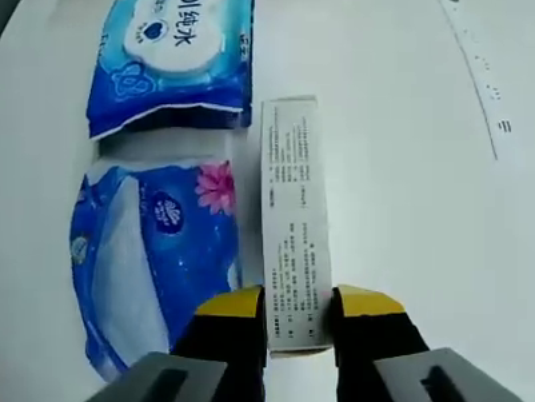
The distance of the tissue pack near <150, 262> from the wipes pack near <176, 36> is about 14.1 cm.
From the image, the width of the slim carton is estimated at 2.7 cm.
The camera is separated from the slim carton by 11.2 cm.
